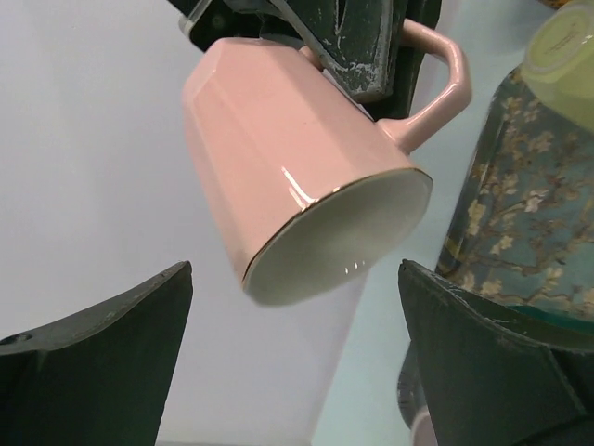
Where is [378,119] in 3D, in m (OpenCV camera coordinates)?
(0.030, -0.041, 0.141)

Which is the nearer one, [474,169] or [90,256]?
[474,169]

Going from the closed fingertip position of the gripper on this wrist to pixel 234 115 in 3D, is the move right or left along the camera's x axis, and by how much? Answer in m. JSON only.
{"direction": "left", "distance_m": 0.022}

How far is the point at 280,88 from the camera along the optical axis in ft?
0.431

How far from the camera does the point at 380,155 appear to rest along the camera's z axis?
11.3 centimetres

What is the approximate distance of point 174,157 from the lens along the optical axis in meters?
0.517

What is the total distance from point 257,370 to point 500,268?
43.1 cm

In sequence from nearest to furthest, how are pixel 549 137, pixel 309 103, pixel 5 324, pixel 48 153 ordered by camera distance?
pixel 309 103
pixel 549 137
pixel 48 153
pixel 5 324

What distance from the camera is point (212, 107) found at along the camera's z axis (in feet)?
0.464

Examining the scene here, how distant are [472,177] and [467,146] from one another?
0.062 meters

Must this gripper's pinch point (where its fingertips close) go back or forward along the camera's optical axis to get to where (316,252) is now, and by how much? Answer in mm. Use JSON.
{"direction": "back", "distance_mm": 19}

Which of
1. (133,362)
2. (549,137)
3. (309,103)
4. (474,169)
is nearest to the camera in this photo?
(133,362)

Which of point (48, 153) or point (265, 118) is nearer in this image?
point (265, 118)

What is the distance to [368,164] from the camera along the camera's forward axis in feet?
0.357

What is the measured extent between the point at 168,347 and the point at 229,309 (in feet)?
1.589

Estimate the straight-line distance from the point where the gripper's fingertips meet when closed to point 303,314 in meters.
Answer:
0.498

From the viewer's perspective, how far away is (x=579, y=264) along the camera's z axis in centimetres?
30.8

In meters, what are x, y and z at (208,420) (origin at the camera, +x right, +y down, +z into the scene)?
(-0.160, 0.338, 0.626)

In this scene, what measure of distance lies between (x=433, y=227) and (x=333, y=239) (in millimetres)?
416

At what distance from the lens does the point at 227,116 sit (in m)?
0.134

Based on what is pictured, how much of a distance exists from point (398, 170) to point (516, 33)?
469 mm

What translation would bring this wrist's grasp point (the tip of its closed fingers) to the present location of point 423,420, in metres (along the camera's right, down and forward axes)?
(0.110, 0.153, 0.166)

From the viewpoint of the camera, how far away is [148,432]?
0.105 m

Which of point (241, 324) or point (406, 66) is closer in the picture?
point (406, 66)

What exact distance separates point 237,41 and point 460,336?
0.466 ft

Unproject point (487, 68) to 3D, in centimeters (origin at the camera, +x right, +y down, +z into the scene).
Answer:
(25.1, -21.0, 48.0)

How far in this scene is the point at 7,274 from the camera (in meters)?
0.491
